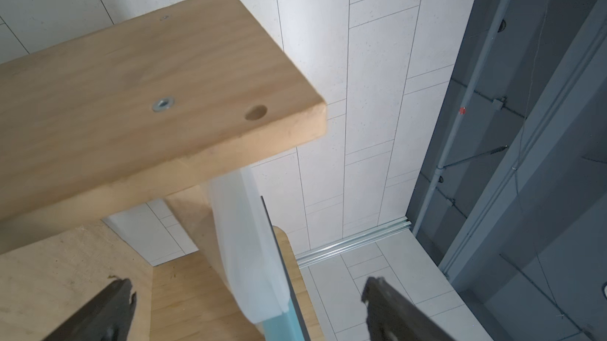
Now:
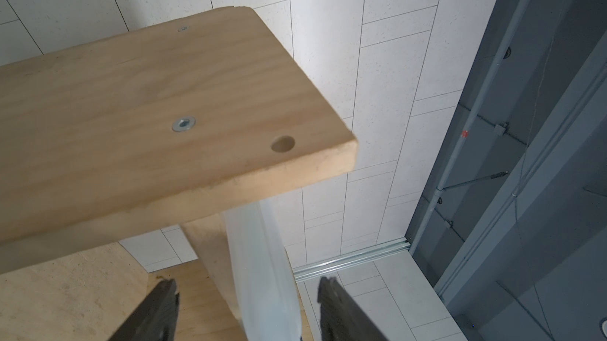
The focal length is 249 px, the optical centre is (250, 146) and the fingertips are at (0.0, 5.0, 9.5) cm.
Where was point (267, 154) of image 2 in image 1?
[241, 123]
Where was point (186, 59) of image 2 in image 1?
[169, 45]
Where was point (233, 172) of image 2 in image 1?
[208, 142]
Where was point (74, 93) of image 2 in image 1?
[60, 85]
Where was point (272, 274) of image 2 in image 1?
[257, 243]
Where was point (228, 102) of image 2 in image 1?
[205, 81]
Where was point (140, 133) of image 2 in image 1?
[122, 116]
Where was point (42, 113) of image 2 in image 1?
[29, 106]
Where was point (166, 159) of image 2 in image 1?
[146, 137]
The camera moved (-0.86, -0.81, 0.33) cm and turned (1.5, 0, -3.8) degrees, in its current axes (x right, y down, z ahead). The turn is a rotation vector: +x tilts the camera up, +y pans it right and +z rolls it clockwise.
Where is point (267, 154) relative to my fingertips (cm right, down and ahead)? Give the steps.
In image 1: (241, 123)
Lens distortion: small
With the camera's turn undone = (241, 123) rotated by (-1.5, 0, 3.8) degrees = (242, 129)
Parallax in x = 242 - 267 = -25 px
Pixels from centre = 242 - 250 = -8 px
Depth = (focal length * move right - pixels from centre * move ahead) / parallax = (249 * (-0.86) - (-8) * 0.33) / (-25) = (-214.14 - (-2.64)) / (-25) = -211.5 / (-25) = 8.5 cm
Right of the camera = (x - centre x) * depth / focal length = (267 - 250) * 8.5 / 249 = 0.6 cm
Down from the camera = (y - centre y) * depth / focal length = (154 - 146) * 8.5 / 249 = 0.3 cm
Offset = (right, down, depth) - fingertips = (0.6, 0.3, 8.5) - (0.0, 5.0, 9.5) = (0.6, -4.7, -1.0) cm
Between the fingers? no
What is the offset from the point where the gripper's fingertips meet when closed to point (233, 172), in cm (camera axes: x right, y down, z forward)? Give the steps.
In image 1: (208, 142)
Lens distortion: small
With the camera's turn undone = (208, 142) rotated by (-1.5, 0, 3.8) degrees = (208, 146)
Parallax in y = 146 - 172 = -26 px
Pixels from centre = 146 - 146 = 0 px
Depth = (focal length * move down - pixels from centre * move ahead) / parallax = (249 * (-0.81) - 0 * 0.33) / (-26) = (-201.69 - 0) / (-26) = -201.69 / (-26) = 7.8 cm
Right of the camera = (x - centre x) * depth / focal length = (233 - 250) * 7.8 / 249 = -0.5 cm
Down from the camera = (y - centre y) * depth / focal length = (172 - 146) * 7.8 / 249 = 0.8 cm
Offset = (right, down, depth) - fingertips = (-0.5, 0.8, 7.8) - (0.0, 5.0, 9.5) = (-0.5, -4.2, -1.7) cm
Between the fingers? no
